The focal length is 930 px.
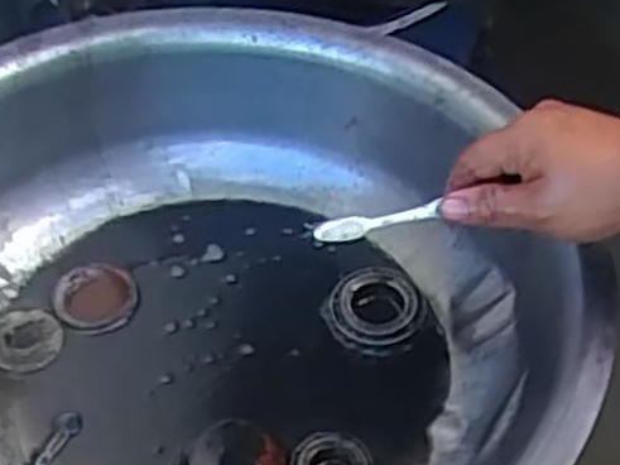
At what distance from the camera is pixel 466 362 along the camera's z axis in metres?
0.667

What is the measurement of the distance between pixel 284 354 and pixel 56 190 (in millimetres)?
228

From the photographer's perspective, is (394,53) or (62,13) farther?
(62,13)

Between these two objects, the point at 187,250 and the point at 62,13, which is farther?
the point at 62,13

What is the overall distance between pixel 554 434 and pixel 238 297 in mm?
299

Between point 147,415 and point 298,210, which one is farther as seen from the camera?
point 298,210

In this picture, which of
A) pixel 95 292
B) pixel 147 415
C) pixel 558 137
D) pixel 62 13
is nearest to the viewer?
pixel 558 137

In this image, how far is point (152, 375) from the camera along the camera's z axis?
2.165 ft

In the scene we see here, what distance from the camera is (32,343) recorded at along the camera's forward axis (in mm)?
673

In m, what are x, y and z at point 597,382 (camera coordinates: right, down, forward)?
(0.157, 0.082, 0.507)

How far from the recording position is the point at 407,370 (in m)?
0.671

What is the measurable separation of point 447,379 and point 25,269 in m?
0.331

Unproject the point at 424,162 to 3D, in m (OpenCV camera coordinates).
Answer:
(0.087, -0.053, 0.713)

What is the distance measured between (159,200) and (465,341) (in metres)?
0.275

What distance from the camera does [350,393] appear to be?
0.655 m

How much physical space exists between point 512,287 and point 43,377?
33.7cm

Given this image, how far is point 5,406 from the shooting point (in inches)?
25.31

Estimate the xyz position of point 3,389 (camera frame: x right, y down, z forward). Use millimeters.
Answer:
(-216, 111, 652)

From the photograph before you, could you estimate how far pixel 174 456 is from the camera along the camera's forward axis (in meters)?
0.620

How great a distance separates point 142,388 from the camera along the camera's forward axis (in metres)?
0.652

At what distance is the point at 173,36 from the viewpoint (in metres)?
0.724

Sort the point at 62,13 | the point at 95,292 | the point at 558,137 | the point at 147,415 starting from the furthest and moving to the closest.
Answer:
the point at 62,13 > the point at 95,292 > the point at 147,415 > the point at 558,137

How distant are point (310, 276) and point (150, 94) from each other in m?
0.191
